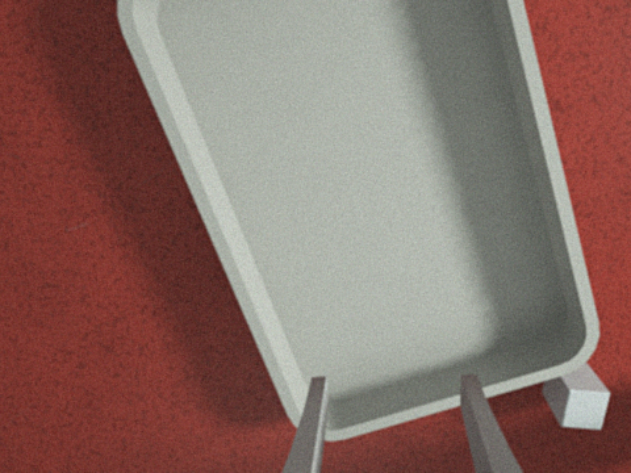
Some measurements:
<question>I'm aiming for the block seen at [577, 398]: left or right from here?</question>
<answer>right</answer>
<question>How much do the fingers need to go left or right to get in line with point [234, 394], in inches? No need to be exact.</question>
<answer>left: 4 in</answer>
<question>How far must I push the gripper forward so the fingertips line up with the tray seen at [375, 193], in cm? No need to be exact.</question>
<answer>19 cm</answer>
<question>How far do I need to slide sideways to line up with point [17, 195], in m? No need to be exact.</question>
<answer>left: 0.21 m</answer>
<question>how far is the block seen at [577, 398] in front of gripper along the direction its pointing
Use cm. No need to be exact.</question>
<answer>15 cm</answer>
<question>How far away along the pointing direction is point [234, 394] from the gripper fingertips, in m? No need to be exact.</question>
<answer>0.19 m</answer>
